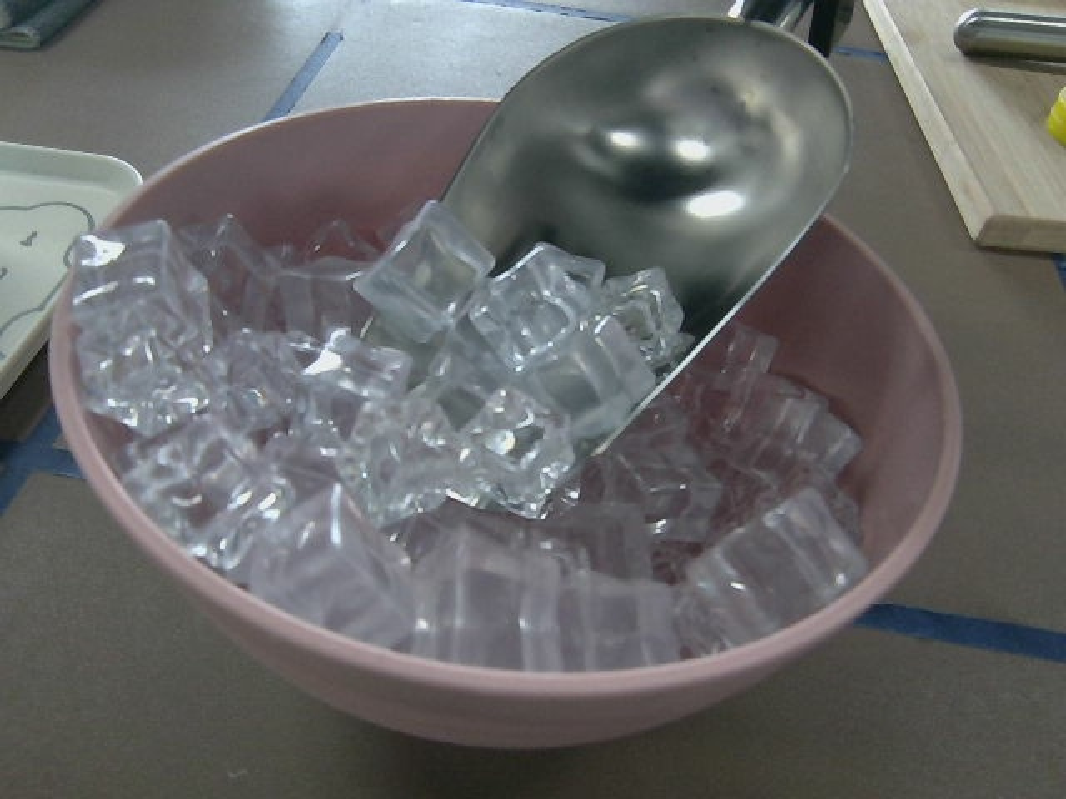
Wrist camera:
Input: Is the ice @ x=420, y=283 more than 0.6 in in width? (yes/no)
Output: Yes.
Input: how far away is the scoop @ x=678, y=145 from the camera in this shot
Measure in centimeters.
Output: From the lens, the scoop @ x=678, y=145 is about 21.4 cm away.
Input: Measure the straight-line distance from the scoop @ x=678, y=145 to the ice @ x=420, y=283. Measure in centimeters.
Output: The distance from the scoop @ x=678, y=145 to the ice @ x=420, y=283 is 8.2 cm.
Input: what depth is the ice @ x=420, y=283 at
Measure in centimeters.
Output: The depth of the ice @ x=420, y=283 is 19.7 cm.
